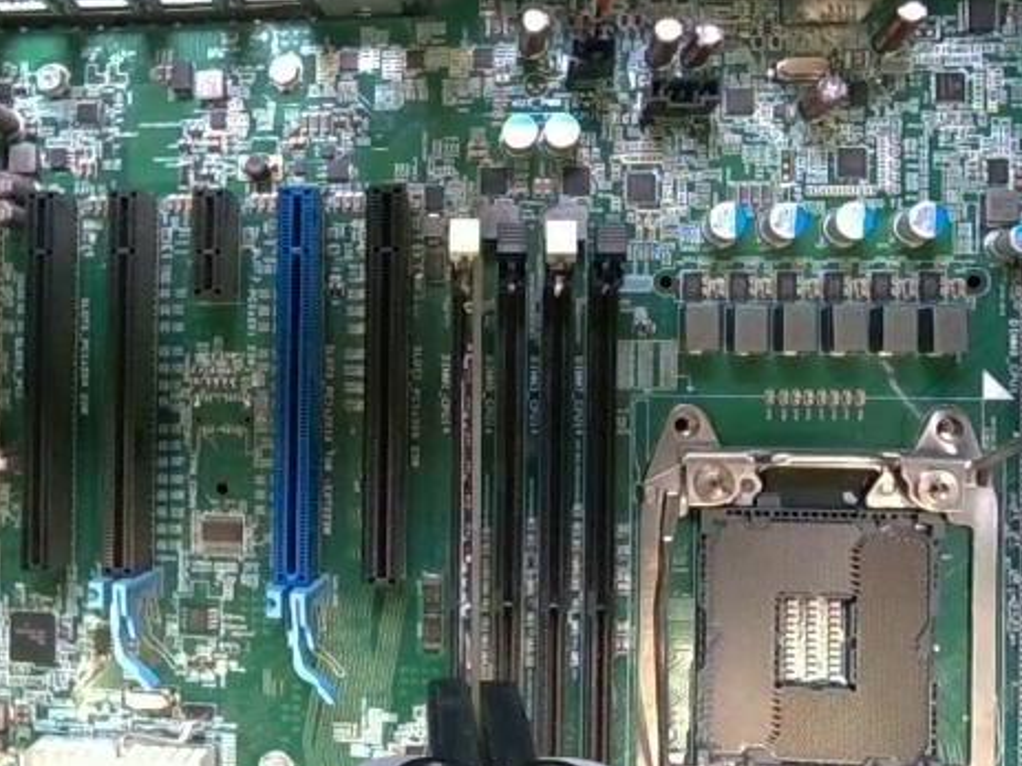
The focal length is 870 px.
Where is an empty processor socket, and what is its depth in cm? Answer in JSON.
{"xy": [815, 623], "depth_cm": 19.2}
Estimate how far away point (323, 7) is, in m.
0.20
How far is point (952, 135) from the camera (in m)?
0.19
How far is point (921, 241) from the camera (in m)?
0.19
